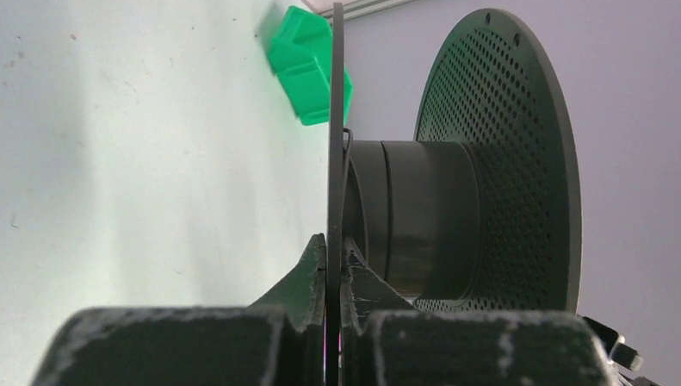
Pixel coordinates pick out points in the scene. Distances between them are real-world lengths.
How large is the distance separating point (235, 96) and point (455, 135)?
385 mm

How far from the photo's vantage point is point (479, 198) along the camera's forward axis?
0.513 ft

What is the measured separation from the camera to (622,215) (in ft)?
2.321

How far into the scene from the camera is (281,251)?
0.562 m

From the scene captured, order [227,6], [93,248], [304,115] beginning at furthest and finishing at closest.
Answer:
[304,115]
[227,6]
[93,248]

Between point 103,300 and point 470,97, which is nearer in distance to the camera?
point 470,97

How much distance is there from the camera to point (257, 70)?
0.559 m

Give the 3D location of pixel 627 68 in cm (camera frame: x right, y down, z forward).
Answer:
(54.4, -23.6, 69.9)

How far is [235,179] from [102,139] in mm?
181

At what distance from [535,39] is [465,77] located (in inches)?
1.89

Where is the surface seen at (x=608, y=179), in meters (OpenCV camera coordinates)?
(0.520, -0.026, 0.714)

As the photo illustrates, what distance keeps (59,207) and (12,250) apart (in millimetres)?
42

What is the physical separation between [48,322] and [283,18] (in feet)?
1.713

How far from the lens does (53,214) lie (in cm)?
26.6

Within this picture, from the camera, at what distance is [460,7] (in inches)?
31.41

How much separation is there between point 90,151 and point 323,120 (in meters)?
0.410

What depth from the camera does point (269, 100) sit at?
1.894 feet

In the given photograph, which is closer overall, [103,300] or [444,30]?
[103,300]

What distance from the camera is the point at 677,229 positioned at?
678 mm

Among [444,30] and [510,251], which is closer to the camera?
[510,251]

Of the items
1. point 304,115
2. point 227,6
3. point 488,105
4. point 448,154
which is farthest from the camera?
point 304,115

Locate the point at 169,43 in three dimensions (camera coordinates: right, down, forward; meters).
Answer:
(-0.184, -0.160, 0.394)

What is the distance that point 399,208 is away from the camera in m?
0.161
